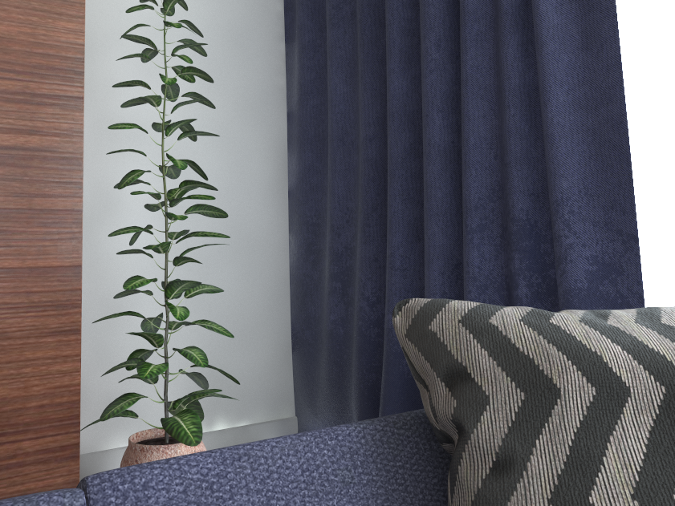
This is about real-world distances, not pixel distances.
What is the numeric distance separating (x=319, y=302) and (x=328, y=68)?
3.13ft

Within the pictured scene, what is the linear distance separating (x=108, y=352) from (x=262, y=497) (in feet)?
6.63

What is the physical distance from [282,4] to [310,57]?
0.36 m

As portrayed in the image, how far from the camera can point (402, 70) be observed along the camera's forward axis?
242 centimetres

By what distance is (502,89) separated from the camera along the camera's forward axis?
2065 millimetres

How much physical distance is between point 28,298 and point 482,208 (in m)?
1.29

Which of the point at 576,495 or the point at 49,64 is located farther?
the point at 49,64

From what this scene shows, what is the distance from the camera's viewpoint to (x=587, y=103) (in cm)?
188

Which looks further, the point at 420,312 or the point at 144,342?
the point at 144,342

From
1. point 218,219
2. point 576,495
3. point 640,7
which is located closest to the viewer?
point 576,495

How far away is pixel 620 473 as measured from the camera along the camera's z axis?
0.77 meters

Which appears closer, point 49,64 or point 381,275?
point 49,64

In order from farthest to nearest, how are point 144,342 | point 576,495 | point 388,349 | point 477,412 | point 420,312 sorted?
1. point 144,342
2. point 388,349
3. point 420,312
4. point 477,412
5. point 576,495

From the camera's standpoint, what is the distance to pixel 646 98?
5.86 feet

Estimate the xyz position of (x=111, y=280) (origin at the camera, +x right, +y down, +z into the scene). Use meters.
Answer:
(-0.84, 0.10, 2.64)

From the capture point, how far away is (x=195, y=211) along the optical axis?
7.36ft

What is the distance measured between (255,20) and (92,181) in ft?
3.32

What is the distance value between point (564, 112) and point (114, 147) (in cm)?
164

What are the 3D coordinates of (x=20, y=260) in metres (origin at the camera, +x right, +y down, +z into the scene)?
(-0.67, 0.02, 1.49)

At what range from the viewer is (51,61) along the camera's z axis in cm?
151

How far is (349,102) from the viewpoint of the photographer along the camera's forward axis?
272cm

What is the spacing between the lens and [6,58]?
4.79ft

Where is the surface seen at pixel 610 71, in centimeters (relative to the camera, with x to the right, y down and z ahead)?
(70, -47, 181)
